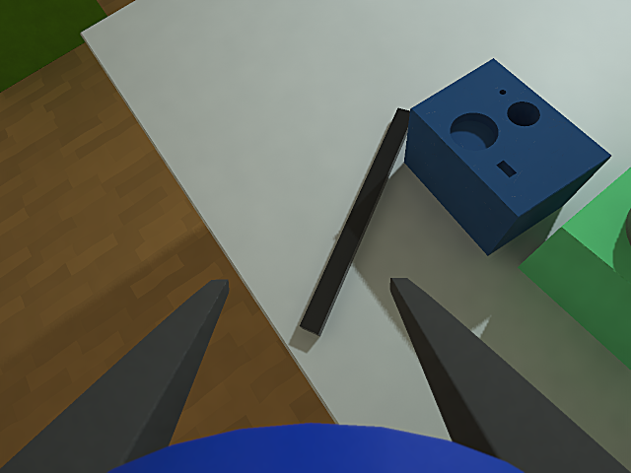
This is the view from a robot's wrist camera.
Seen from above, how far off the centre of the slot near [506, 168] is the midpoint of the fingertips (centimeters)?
14
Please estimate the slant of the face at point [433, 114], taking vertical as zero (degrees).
90
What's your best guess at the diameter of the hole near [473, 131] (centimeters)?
3
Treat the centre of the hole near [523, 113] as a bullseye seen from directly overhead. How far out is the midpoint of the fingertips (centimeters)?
18
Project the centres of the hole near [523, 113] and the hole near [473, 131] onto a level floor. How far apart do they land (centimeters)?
3
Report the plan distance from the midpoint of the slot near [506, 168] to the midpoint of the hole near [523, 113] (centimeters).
4
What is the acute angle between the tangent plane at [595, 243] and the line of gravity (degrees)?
90
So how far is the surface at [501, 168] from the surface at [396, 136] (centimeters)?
10
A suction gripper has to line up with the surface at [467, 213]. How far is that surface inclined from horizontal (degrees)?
90
